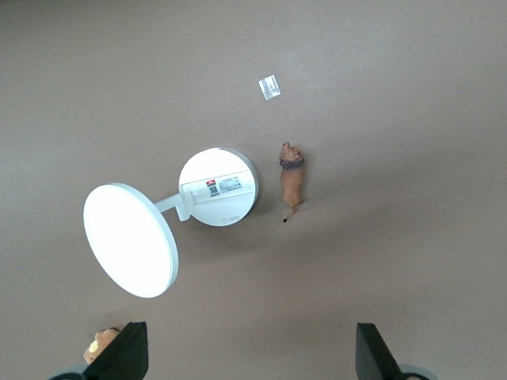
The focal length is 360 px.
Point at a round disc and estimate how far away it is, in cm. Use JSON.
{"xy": [129, 234], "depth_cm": 33.0}
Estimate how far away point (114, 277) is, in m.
0.366
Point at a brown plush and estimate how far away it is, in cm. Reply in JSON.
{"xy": [289, 157], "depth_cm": 46.7}
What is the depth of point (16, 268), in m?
0.637
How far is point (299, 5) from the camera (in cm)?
48.8
